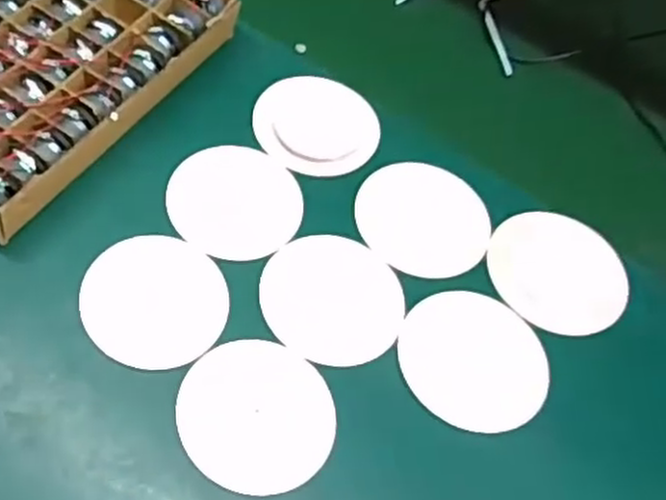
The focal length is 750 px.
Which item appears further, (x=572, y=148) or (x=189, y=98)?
(x=572, y=148)

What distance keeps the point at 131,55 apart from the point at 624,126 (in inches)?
16.40

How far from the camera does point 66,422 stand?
460 mm

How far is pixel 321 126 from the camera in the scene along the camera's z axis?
0.614 meters

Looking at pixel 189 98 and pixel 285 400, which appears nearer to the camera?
pixel 285 400

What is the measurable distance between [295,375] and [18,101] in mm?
284

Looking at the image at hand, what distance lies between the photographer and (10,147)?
1.648 feet

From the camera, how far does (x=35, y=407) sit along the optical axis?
0.461 m

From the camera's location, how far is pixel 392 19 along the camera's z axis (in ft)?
2.374

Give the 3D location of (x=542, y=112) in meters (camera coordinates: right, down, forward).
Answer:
(0.176, -0.120, 0.700)

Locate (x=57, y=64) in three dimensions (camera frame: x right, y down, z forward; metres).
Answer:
(-0.212, -0.144, 0.549)

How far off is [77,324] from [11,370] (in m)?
0.054

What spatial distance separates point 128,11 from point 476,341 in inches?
14.68

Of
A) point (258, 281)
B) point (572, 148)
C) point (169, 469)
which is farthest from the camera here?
point (572, 148)

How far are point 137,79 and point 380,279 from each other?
0.238 m

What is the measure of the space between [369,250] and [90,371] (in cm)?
22.2

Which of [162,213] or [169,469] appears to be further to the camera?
[162,213]

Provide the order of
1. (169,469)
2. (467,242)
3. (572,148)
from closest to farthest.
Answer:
1. (169,469)
2. (467,242)
3. (572,148)

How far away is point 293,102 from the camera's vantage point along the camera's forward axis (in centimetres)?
61.8

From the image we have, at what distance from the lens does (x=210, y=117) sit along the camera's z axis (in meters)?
0.602

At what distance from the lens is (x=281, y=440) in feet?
1.549

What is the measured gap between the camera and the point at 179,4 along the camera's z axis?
1.988 ft

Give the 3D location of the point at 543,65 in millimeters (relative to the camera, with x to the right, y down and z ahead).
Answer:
(180, -164, 713)
